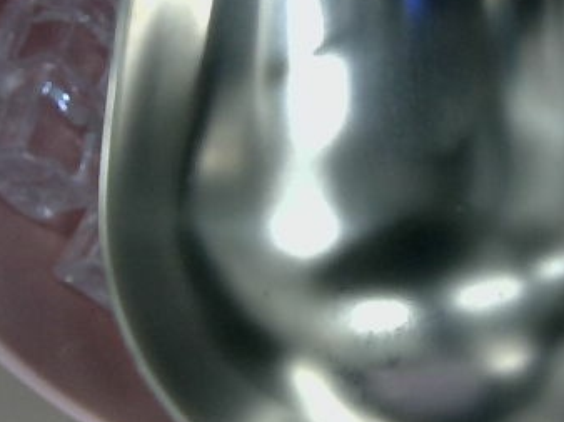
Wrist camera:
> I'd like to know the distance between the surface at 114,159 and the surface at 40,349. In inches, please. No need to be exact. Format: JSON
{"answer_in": 2}
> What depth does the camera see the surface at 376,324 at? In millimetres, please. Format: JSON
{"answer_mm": 139}
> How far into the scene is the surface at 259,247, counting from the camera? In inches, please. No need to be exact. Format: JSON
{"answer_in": 5}
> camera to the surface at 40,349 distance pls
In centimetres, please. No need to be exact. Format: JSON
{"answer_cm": 16}
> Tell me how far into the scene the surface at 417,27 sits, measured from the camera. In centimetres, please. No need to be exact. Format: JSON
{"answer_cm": 14}
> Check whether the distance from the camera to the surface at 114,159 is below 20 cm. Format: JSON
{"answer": true}
